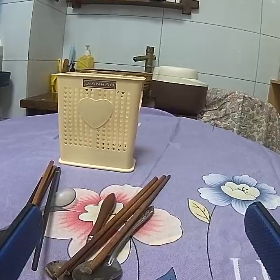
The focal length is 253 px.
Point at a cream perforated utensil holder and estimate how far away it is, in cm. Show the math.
Position in the image: (100, 122)
Endpoints: (58, 116), (137, 125)
Size in pixels = √((137 − 58)² + (125 − 116)²) = 80 px
Physical size ≈ 13.3 cm
Distance = focal length × physical size ÷ size in pixels = 253 × 13.3 ÷ 80 = 42.1 cm
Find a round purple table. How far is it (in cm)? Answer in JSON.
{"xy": [224, 236], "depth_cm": 26.3}
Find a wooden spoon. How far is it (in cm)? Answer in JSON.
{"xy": [104, 212], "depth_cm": 28.8}
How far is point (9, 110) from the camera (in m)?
1.15
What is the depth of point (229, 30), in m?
1.33
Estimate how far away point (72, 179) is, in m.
0.37
